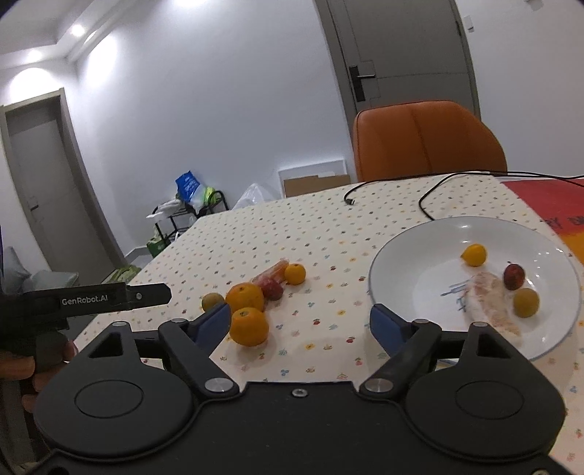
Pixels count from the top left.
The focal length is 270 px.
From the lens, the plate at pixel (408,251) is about 27.3 centimeters away.
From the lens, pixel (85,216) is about 208.9 centimeters away.
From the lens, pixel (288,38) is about 135.7 centimeters away.
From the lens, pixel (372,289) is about 21.7 centimeters away.
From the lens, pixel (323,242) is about 38.8 centimeters away.
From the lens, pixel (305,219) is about 47.8 centimeters away.
